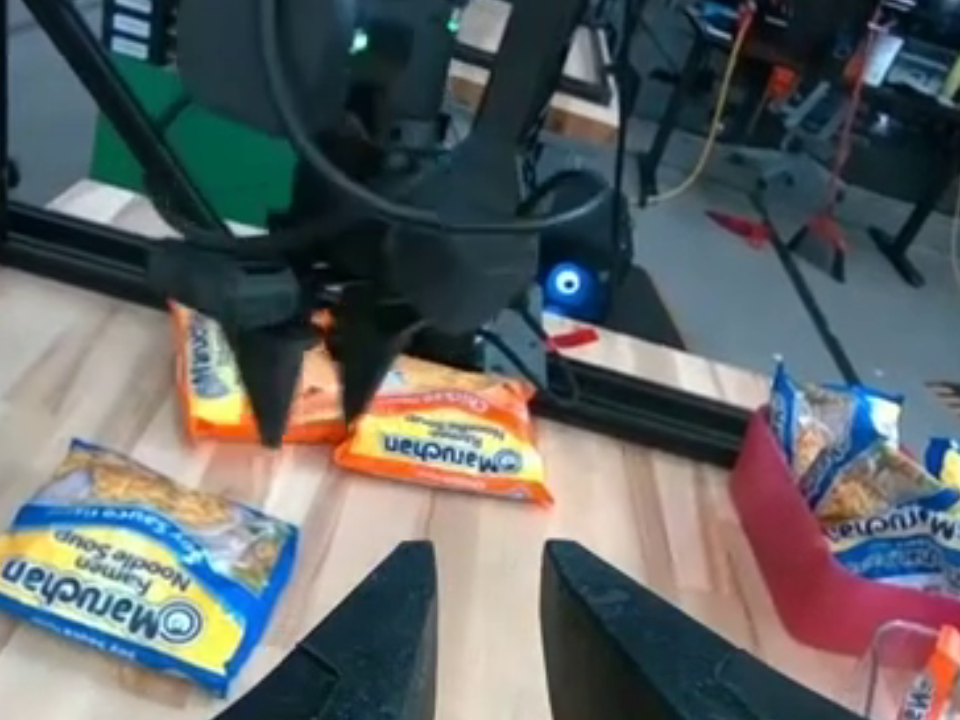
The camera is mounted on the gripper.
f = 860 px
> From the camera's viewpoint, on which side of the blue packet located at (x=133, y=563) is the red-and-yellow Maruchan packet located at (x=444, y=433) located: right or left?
right
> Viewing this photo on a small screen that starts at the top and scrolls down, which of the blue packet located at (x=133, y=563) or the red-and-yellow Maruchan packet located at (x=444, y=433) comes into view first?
the red-and-yellow Maruchan packet
